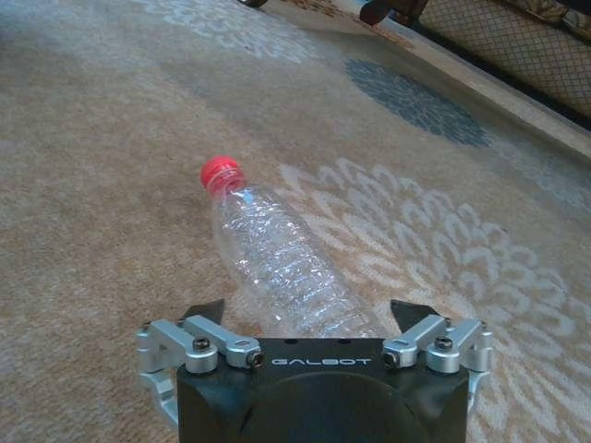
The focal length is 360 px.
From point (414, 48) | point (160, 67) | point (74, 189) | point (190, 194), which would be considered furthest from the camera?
point (414, 48)

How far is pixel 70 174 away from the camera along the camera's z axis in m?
0.28

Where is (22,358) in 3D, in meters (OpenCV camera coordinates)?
(-0.133, 0.067, 0.178)

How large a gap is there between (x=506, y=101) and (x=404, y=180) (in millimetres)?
1087

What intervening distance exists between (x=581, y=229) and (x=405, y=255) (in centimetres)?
45.3

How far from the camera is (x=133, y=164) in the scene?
0.31m

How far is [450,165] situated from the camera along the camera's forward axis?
59.8 cm

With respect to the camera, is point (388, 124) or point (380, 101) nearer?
point (388, 124)

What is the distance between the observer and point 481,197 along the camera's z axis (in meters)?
0.55

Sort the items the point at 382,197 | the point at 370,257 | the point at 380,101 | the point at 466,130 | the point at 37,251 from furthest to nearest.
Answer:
the point at 466,130 > the point at 380,101 > the point at 382,197 > the point at 370,257 > the point at 37,251

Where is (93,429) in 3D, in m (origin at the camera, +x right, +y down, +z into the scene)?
(-0.093, 0.097, 0.168)

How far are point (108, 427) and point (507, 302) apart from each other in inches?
14.60

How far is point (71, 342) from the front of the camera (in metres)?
0.19

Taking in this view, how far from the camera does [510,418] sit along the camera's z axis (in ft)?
0.86

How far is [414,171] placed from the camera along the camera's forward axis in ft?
1.73

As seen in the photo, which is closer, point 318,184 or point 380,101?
point 318,184

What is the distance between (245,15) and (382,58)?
41.9 centimetres

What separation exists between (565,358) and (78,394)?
402 mm

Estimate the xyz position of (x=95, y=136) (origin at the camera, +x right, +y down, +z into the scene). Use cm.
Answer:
(-17.6, -7.9, 32.3)

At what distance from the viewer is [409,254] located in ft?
1.21

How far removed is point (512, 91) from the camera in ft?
5.01

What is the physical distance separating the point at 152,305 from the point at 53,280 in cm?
5.9

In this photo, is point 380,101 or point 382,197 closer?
point 382,197
